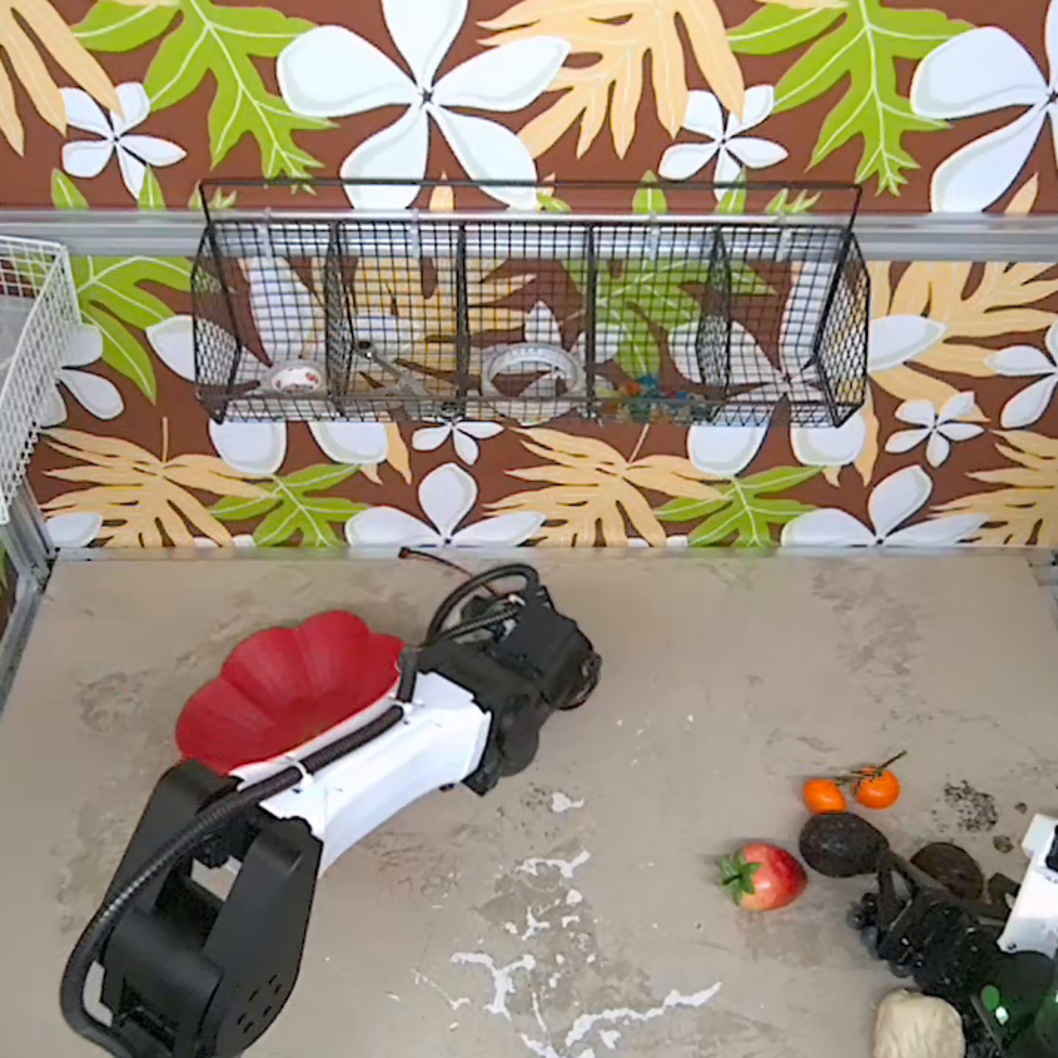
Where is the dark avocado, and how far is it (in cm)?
(840, 845), 94.3 cm
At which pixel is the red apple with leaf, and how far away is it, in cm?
(760, 877), 93.1 cm
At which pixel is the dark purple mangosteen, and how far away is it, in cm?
(948, 862), 93.2 cm
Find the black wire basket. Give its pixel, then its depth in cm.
(628, 306), 99.3 cm
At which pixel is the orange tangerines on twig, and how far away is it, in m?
(876, 787), 1.012 m
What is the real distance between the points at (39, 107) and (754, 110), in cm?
57.5
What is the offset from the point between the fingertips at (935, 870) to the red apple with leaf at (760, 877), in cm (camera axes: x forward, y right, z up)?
12.7, -9.9, -3.0
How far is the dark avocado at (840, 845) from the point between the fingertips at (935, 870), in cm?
14.2
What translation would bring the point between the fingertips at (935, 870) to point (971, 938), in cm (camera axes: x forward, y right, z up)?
-10.8, -2.0, -2.3
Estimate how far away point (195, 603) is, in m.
1.193
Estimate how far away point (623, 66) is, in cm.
85.1
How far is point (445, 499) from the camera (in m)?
1.212
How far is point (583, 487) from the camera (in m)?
1.192
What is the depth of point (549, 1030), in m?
0.892
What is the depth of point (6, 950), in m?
0.931
